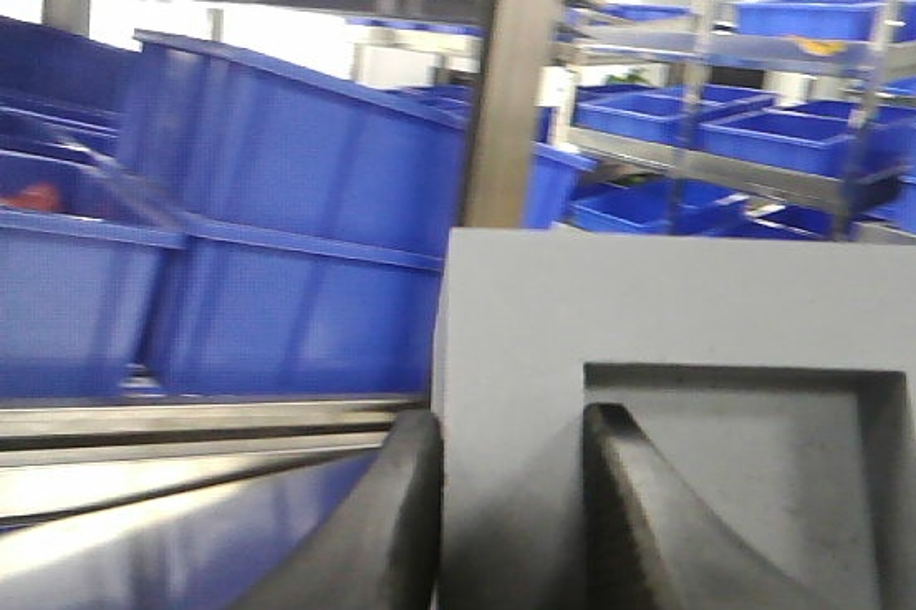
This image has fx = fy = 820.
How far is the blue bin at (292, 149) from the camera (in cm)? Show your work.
True size ≈ 15.5 cm
Endpoints: (278, 229), (306, 70)
Size in the image = √((306 − 278)² + (229 − 70)²) = 161 px
Distance = focal length × true size ÷ size in the image = 820 × 15.5 ÷ 161 = 78.9 cm
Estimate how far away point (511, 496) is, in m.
0.111
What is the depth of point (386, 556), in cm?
7.9
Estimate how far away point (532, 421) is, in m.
0.113
